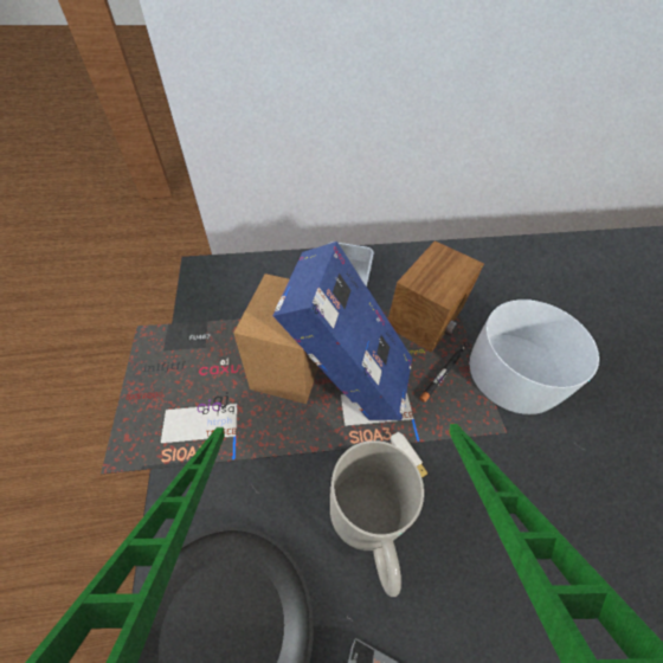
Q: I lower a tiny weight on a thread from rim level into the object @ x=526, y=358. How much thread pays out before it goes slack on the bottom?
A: About 3 in
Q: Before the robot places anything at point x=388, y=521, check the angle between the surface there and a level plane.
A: About 0°
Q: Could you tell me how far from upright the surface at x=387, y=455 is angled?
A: About 0°
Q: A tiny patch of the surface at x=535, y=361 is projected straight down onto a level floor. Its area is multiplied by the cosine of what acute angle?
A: About 0°
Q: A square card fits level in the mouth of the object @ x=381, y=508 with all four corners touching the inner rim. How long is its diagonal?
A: About 3 in
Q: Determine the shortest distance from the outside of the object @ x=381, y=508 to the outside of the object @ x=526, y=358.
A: About 7 in
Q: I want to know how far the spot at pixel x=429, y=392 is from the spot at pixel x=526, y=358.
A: About 6 in
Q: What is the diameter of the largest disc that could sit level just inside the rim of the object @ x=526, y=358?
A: About 5 in
